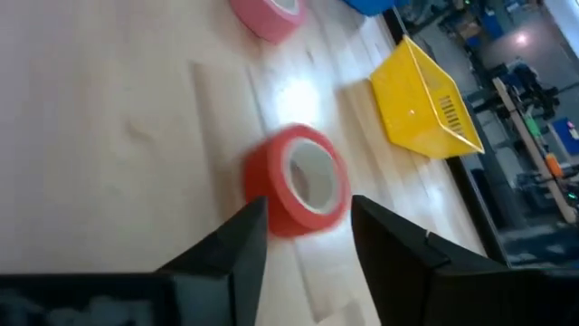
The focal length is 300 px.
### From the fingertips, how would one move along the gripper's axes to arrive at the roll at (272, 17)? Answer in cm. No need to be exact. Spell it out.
Two centimetres left; eight centimetres up; fourteen centimetres forward

